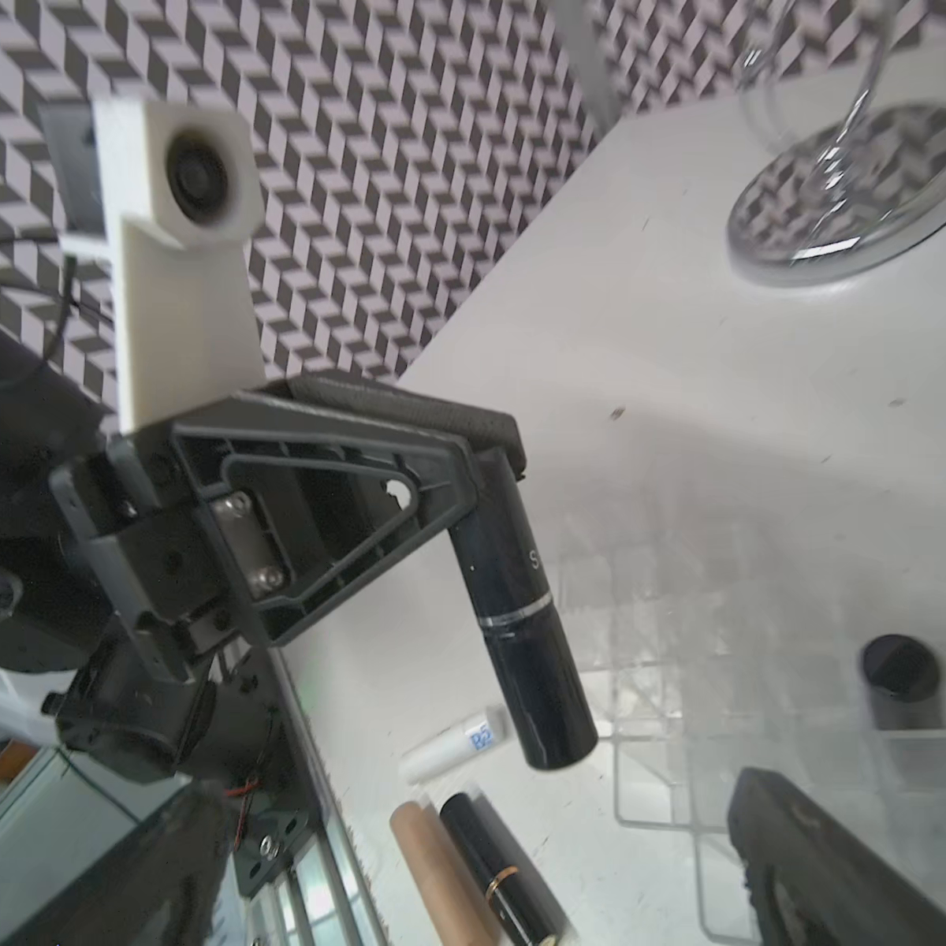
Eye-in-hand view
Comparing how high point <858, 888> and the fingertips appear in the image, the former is lower.
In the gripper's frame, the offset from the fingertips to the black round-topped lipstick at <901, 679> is 13.3 cm right, 3.0 cm down and 6.0 cm forward.
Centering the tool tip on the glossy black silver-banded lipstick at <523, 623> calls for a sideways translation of 1.3 cm right.
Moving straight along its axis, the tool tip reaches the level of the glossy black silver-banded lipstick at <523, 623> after 3.6 cm.
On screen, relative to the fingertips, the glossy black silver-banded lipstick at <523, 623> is higher.
